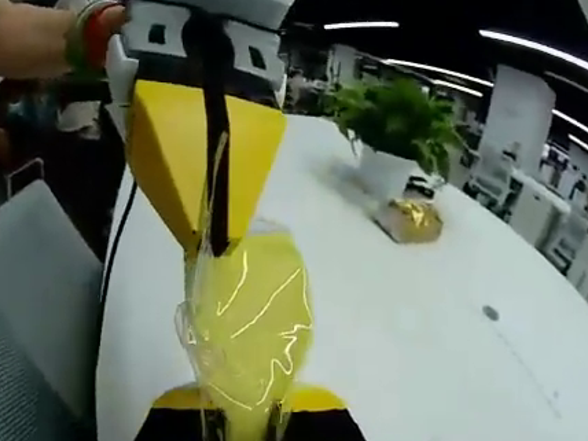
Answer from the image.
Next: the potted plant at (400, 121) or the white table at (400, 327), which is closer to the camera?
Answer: The white table
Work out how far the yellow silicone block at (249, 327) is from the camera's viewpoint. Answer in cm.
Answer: 7 centimetres
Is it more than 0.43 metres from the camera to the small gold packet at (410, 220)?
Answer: Yes
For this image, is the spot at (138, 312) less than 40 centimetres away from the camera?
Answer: Yes
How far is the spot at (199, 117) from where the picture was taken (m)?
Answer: 0.07 metres
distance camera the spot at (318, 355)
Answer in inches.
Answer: 12 inches
